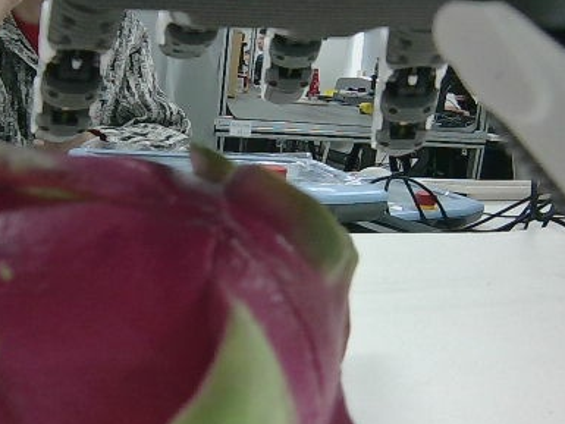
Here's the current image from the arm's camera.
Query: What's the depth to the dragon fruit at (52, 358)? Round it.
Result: 4 inches
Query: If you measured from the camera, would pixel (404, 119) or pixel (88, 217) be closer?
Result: pixel (88, 217)
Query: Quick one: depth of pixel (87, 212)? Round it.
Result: 5 inches
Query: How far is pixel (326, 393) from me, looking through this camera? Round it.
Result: 5 inches
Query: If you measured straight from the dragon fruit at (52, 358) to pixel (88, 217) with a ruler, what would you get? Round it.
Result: 1 inch
